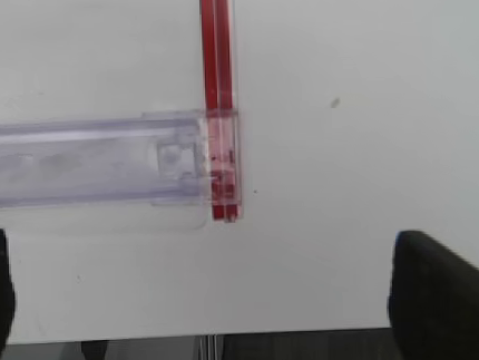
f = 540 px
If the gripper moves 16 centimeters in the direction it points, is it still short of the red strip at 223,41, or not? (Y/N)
N
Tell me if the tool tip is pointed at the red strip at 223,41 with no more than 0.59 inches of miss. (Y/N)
N
